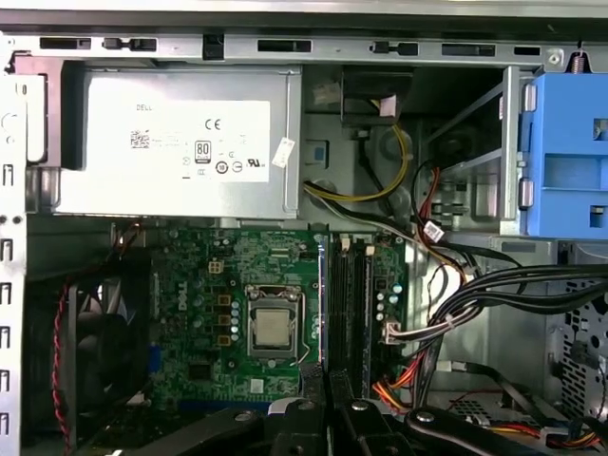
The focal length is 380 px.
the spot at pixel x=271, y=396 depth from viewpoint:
34.2 centimeters
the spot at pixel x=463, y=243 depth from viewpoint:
24.3 centimeters
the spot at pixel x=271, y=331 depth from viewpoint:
33.6 centimeters
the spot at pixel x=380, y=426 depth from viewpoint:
9.9 centimeters
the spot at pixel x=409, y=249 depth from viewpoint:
34.5 centimeters
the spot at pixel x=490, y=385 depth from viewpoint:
34.3 centimeters
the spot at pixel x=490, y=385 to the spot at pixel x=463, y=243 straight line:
18.0 centimeters
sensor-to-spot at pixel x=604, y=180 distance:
18.3 centimeters
